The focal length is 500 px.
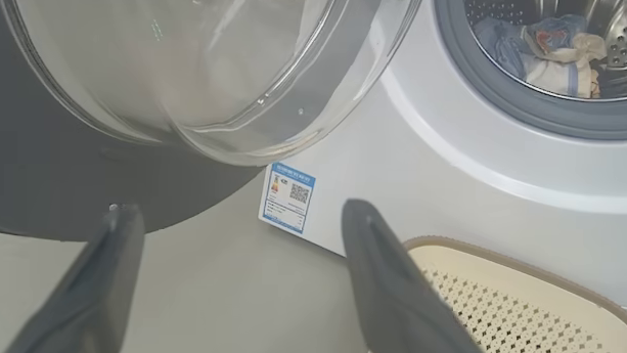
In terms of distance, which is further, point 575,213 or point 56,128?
point 575,213

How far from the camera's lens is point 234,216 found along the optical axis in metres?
0.764

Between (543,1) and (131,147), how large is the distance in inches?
26.99

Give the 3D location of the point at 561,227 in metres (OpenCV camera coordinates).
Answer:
(0.265, 0.054, 0.574)

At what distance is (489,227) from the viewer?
0.605m

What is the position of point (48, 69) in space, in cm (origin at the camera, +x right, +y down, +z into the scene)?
(-13.2, -5.3, 23.3)

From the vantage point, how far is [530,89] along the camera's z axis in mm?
553

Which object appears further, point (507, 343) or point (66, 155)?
point (507, 343)

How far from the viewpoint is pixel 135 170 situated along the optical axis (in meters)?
0.321

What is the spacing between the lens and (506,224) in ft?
1.955

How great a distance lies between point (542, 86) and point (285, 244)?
1.295ft

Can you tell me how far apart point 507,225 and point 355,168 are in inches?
7.13

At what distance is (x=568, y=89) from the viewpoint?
0.606m

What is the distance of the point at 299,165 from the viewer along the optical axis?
65.5 centimetres

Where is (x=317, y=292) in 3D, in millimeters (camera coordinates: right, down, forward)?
(5, 154, 687)

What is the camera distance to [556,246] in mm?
588

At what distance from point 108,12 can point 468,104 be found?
424mm

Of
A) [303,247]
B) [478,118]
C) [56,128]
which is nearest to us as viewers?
[56,128]

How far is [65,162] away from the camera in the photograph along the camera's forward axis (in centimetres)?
27.5

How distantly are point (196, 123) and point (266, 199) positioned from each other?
440 millimetres

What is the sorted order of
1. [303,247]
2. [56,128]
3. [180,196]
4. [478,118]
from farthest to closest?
[303,247] > [478,118] > [180,196] > [56,128]

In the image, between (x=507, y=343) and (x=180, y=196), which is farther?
(x=507, y=343)

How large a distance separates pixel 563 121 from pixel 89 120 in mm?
462
